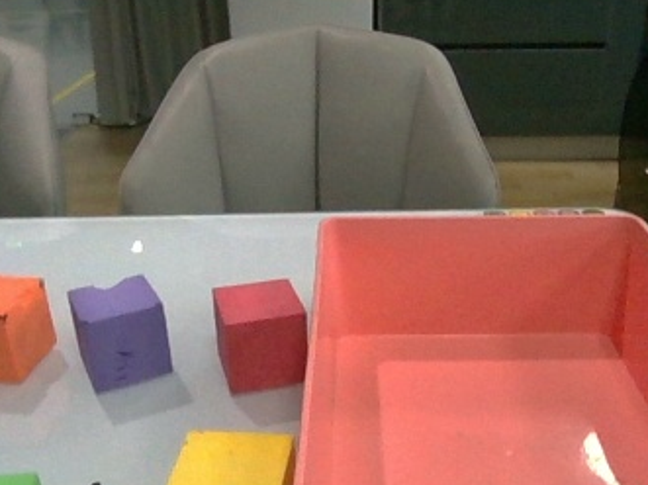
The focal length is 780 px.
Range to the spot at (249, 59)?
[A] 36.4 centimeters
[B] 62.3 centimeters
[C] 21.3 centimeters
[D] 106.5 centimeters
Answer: D
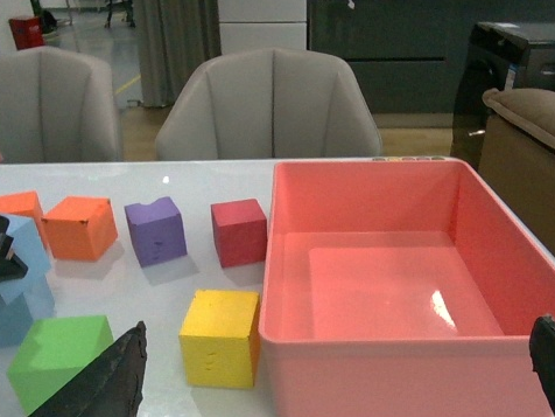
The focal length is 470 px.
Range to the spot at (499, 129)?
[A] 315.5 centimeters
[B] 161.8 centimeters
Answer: B
